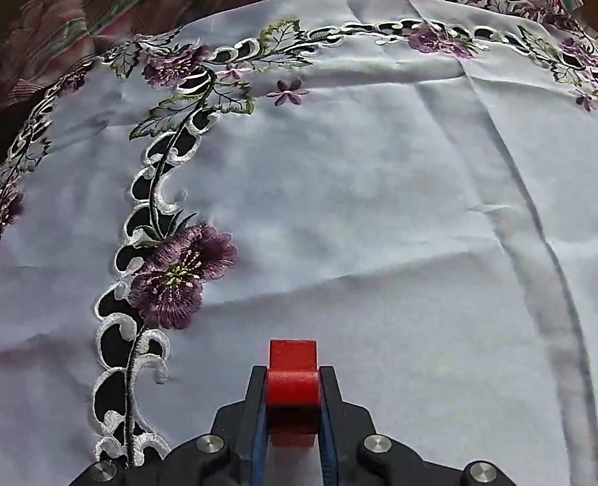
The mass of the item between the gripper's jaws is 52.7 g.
### Of the red block located at 293,392 and pixel 32,156, which lies nearer to the camera? Use a full sentence.
The nearer to the camera, of the red block located at 293,392 and pixel 32,156, is the red block located at 293,392.

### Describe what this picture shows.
A black gripper at the bottom of the view is holding a small red block. Below it is a pale, creased cloth with embroidered purple flowers, green leaves and white cut-out scrollwork. Some reddish patterned fabric shows in the top left corner.

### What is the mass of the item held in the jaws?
52.7 g

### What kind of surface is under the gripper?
It is a pale, wrinkled cloth with a floral embroidered trim.

### Need to know if pixel 545,431 is further from the camera than pixel 469,11.
no

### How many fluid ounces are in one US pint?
16 fluid ounces

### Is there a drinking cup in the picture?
No, there isn't.

